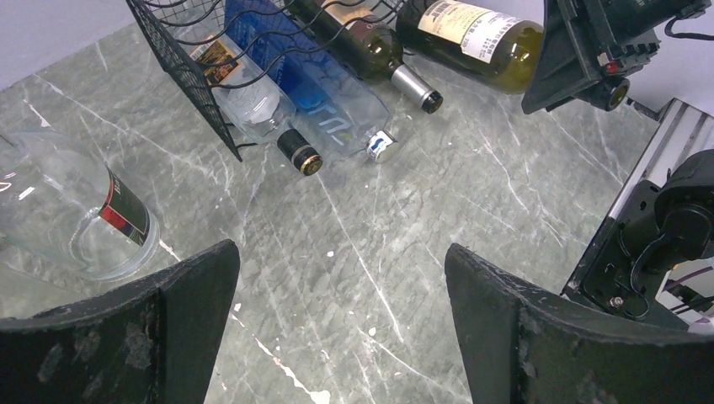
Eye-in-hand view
[INFO] pixel <592, 133> depth estimate: 52 cm
[INFO] dist pixel <588, 218> to pixel <370, 86>: 34 cm
[INFO] distance camera to pixel <588, 218>: 45 cm
[INFO] pixel <193, 169> distance to camera: 45 cm
